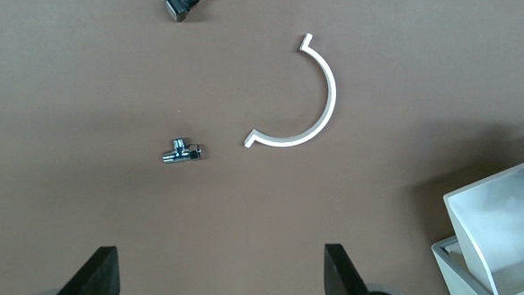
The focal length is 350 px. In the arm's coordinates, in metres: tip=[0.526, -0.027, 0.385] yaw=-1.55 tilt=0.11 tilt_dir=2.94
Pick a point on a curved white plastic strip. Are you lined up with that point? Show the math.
Curved white plastic strip: at (255, 135)
Going straight down, the gripper lands at: (245, 110)
Error right in the image ≈ 0.016 m
Error up in the image ≈ -0.037 m
Image right, in the arm's axes = (cos(yaw), sin(yaw)) = (cos(-1.55), sin(-1.55)) = (0.021, -1.000)
Image up, in the arm's axes = (-sin(yaw), cos(yaw)) = (1.000, 0.021)
Move = error right × image right + error up × image up = 0.016 × (0.021, -1.000) + (-0.037) × (1.000, 0.021) = (-0.037, -0.017) m
New position = tip + move = (0.526, -0.027) + (-0.037, -0.017) = (0.489, -0.044) m
Distance to move = √((-0.037)² + (-0.017)²) = 0.041 m
Lined up (within 0.02 m)? 0.041 ≥ 0.02, so no
